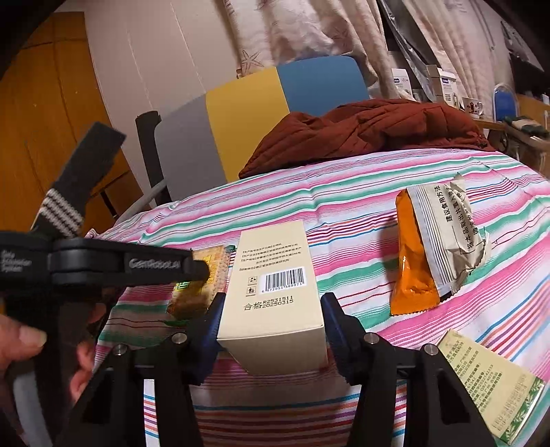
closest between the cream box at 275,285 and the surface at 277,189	the cream box at 275,285
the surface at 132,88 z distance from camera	91.3 cm
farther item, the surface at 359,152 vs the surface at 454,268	the surface at 359,152
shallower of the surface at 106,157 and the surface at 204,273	the surface at 106,157
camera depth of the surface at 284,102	77.7 cm
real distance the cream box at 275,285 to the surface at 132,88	165.3 cm
